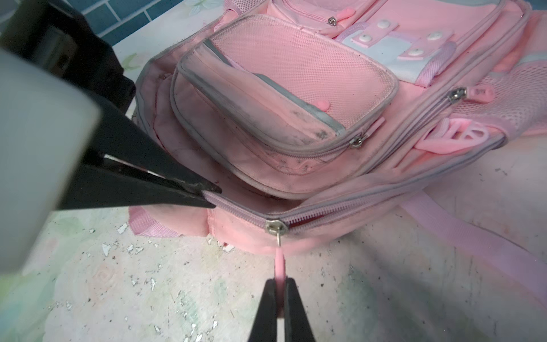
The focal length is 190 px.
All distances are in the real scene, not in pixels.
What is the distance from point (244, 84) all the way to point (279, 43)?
0.254ft

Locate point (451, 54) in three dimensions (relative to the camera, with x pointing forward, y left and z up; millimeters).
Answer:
(180, -162, 109)

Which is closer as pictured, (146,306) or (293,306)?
(293,306)

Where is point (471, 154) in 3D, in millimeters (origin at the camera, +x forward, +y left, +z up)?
(136, -136, 16)

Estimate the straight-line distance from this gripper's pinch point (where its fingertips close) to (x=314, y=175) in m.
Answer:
0.08

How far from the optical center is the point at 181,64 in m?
0.20

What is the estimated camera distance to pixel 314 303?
16.3 cm

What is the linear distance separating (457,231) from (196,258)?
244mm

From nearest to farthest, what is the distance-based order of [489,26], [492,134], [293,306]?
[293,306]
[492,134]
[489,26]

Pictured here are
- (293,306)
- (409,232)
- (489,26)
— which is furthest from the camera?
(489,26)

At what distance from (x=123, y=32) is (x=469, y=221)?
73.4 cm

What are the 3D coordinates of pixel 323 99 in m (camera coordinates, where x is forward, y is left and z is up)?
(0.176, -0.042, 0.068)

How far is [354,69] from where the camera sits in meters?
0.19

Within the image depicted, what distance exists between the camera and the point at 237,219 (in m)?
0.12

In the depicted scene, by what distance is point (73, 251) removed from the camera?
22.4cm

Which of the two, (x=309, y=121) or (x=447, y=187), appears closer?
(x=309, y=121)

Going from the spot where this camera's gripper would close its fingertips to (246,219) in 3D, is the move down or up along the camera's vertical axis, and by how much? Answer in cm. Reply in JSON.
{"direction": "up", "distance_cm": 2.7}

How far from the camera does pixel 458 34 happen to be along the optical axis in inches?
7.68

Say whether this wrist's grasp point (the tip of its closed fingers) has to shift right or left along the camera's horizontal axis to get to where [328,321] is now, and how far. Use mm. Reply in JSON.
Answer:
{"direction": "right", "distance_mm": 42}

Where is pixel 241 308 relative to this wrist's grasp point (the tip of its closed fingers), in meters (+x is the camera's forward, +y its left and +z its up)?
(0.076, 0.031, -0.057)

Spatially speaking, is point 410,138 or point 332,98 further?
point 332,98

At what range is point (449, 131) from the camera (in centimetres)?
14.7

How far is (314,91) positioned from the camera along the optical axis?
0.18m

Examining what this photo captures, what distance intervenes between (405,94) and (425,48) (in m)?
0.06

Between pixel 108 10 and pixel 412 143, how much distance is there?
26.14 inches

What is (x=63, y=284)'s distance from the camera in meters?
0.21

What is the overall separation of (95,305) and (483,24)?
0.48m
